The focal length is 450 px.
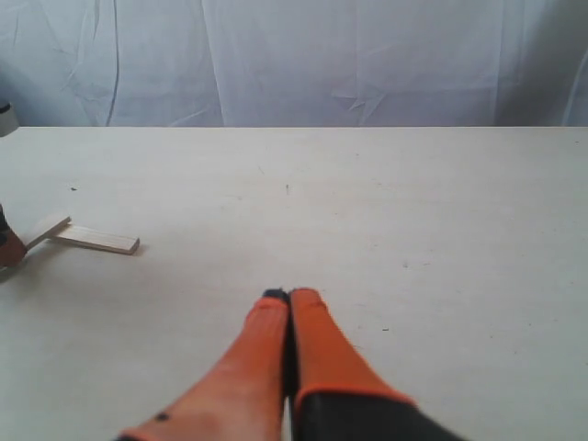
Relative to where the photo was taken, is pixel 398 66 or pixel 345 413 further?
pixel 398 66

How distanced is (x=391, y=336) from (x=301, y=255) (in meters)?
0.120

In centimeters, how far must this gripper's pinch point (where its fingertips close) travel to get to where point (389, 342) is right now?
24.1

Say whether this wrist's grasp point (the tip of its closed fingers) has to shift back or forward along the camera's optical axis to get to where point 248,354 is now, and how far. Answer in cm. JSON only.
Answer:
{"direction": "back", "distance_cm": 3.7}

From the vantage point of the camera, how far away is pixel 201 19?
0.741 metres

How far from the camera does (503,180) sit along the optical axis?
52.8cm

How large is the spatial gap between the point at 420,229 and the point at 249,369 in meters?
0.402

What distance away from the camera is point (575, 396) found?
294mm

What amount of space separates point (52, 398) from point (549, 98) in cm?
76.2

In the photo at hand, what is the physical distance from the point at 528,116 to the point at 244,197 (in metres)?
0.507

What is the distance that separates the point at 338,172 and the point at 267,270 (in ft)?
0.658

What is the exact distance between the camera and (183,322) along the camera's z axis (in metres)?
0.366

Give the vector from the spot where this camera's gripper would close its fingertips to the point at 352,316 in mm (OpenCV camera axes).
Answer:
(48, 60, 241)

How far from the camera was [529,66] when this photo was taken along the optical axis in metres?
0.701

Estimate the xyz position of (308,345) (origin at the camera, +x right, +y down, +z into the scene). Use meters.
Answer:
(0.003, 0.028, 0.087)

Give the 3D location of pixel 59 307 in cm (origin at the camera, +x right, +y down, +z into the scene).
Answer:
(-19.8, 9.0, 38.9)

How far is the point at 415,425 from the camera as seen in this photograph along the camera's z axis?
62mm

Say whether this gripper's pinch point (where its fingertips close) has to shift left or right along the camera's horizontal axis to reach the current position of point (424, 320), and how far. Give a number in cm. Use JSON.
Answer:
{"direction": "right", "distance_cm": 10.3}

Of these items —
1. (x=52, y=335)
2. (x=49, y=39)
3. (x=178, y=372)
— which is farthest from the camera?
(x=49, y=39)

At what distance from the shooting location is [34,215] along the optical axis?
1.691 ft

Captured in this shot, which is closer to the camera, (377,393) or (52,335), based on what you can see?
(377,393)

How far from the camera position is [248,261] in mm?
426

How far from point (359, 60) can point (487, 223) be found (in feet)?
1.257

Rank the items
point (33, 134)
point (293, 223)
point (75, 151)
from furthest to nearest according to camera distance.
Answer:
point (33, 134) > point (75, 151) > point (293, 223)

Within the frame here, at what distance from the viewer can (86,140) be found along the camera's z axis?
0.693 m

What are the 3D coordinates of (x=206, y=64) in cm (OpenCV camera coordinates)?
(-14.9, -23.5, 78.2)

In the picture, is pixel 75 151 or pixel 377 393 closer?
pixel 377 393
